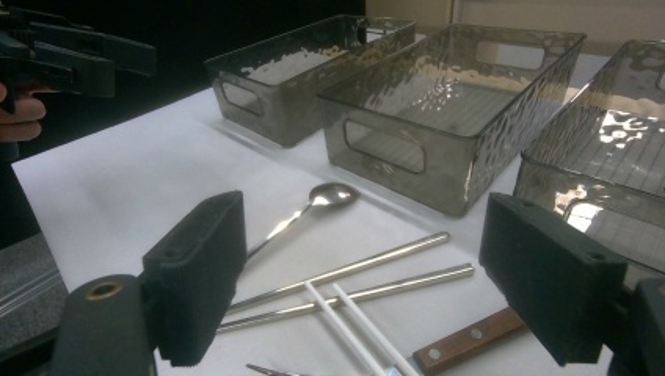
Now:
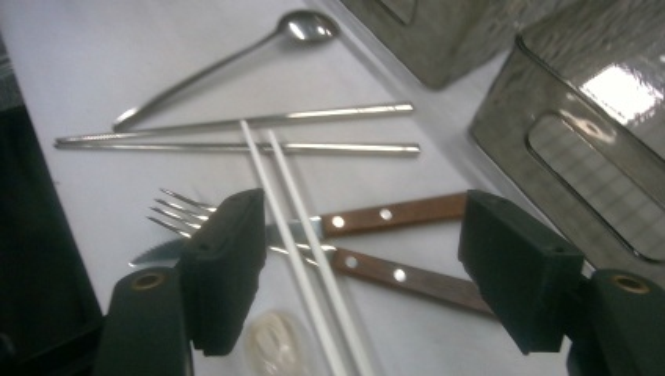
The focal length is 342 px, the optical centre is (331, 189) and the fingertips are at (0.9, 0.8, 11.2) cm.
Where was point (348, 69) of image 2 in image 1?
[379, 219]
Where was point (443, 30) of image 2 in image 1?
[451, 170]
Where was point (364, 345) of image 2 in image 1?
out of view
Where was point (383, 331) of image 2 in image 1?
out of view
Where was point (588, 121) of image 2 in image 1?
[615, 197]
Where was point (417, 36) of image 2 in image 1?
[431, 180]
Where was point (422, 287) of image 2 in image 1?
out of view
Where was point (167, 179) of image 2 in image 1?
[241, 357]
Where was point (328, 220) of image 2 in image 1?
[423, 355]
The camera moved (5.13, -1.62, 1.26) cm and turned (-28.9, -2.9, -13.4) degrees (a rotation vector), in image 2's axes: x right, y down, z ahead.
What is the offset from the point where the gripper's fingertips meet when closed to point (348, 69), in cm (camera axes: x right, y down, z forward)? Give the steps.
In image 1: (379, 219)
Lens distortion: small
Without the rotation = (379, 219) rotated by (28.9, 2.9, 13.4) degrees = (414, 53)
Parallax in x = 414 - 348 = 66 px
Pixels from centre = 414 - 331 = 83 px
Depth = (focal length * move right - pixels from centre * move ahead) / parallax = (342 * 5.13 - 83 * 1.26) / 66 = (1754.46 - 104.58) / 66 = 1649.88 / 66 = 25.0 cm
Right of the camera = (x - centre x) * depth / focal length = (348 - 331) * 25.0 / 342 = 1.2 cm
Down from the camera = (y - centre y) * depth / focal length = (69 - 189) * 25.0 / 342 = -8.8 cm
Offset = (right, down, depth) - fingertips = (1.2, -8.8, 25.0) - (0.9, 0.8, 11.2) = (0.3, -9.6, 13.8) cm
Is that point where the fingertips would close? no
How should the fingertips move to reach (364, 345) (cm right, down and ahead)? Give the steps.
In image 1: out of view, so can't triangulate
Estimated depth ≈ 17.7 cm
Right of the camera = (x - centre x) * depth / focal length = (364 - 331) * 17.7 / 342 = 1.7 cm
Down from the camera = (y - centre y) * depth / focal length = (345 - 189) * 17.7 / 342 = 8.1 cm
Offset = (right, down, depth) - fingertips = (1.7, 8.1, 17.7) - (0.9, 0.8, 11.2) = (0.8, 7.3, 6.5) cm
Is that point where the fingertips would close? no
